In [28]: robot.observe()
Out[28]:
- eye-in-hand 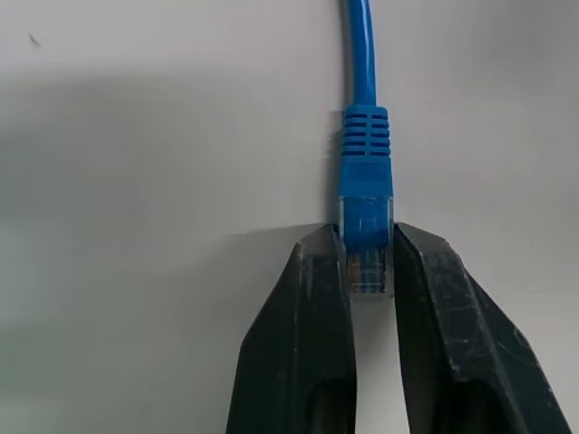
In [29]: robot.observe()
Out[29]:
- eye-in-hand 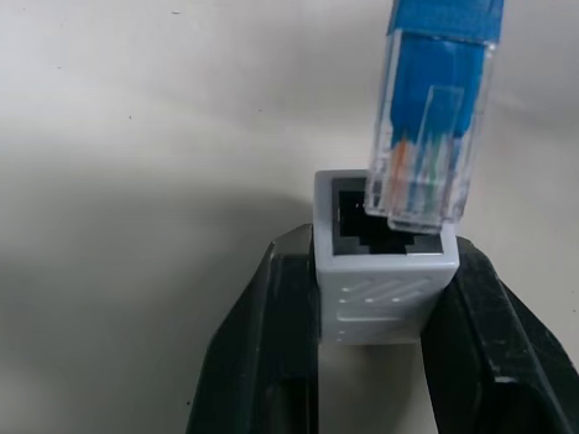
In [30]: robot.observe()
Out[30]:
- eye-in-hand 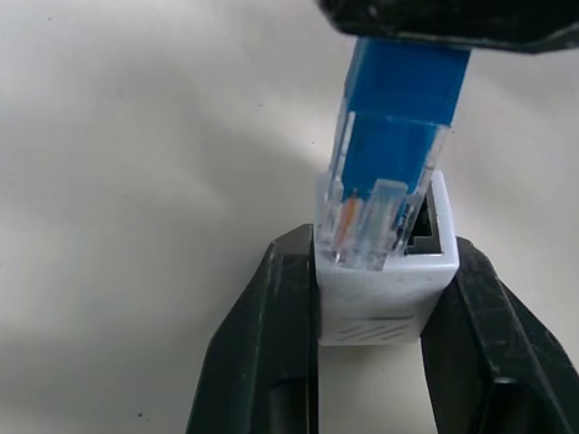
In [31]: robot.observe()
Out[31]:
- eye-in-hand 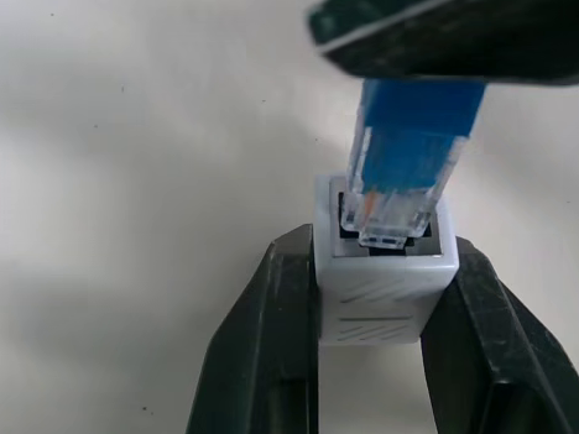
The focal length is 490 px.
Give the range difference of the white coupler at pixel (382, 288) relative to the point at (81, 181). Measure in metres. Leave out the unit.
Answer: -0.035
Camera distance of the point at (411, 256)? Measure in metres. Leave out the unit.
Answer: 0.072
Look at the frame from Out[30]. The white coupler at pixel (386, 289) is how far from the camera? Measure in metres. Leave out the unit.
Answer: 0.075
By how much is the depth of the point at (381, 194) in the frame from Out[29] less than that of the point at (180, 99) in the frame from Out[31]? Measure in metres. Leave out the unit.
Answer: 0.052
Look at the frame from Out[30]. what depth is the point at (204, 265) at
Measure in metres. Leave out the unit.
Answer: 0.104
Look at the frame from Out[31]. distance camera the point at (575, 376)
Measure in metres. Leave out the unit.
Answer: 0.060
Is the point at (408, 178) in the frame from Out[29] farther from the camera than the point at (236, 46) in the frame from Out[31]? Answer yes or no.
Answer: no
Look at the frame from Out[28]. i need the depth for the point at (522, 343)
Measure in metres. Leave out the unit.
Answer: 0.064
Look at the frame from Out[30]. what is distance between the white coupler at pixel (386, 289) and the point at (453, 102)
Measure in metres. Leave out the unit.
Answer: 0.031
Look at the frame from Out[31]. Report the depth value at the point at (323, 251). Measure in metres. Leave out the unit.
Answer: 0.074
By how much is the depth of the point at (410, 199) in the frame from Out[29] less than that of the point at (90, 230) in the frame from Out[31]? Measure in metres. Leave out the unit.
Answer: 0.046
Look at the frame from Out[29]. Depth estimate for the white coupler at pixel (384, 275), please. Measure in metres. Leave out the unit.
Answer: 0.072
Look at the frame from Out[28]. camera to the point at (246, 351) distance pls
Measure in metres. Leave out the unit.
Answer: 0.068
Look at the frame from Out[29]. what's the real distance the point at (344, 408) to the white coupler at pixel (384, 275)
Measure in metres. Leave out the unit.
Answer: 0.033
